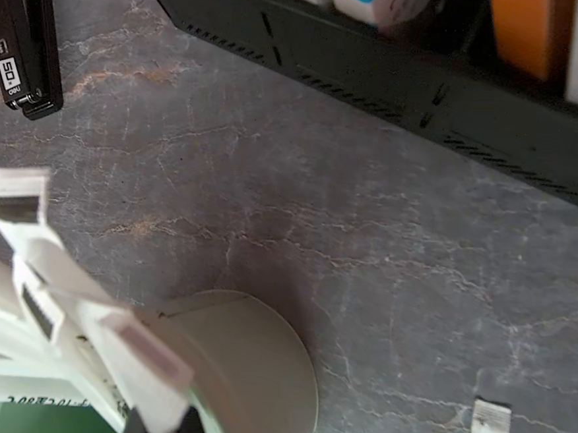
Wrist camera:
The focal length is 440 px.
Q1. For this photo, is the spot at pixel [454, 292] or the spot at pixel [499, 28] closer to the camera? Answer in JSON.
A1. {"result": "spot at pixel [499, 28]"}

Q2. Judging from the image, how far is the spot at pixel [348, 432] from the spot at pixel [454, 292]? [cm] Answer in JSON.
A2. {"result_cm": 8.7}

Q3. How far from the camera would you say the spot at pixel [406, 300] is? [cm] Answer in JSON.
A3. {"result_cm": 26.2}

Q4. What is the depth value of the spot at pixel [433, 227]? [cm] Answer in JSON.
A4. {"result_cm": 26.4}

